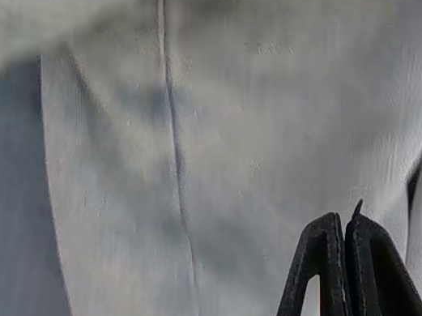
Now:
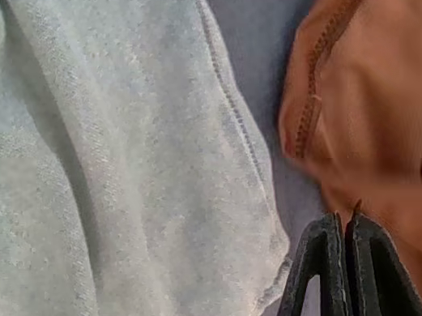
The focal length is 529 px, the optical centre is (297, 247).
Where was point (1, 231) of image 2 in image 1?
hidden
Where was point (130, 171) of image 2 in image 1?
out of view
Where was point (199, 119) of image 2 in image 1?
out of view
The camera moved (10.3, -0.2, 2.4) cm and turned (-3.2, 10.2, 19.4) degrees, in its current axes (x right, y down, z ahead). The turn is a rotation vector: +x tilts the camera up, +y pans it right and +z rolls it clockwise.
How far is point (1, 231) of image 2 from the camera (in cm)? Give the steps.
Match in image 1: hidden, so can't triangulate
Estimated depth ≈ 20.3 cm
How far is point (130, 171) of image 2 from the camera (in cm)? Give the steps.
Match in image 1: out of view, so can't triangulate
Estimated depth ≈ 24.4 cm
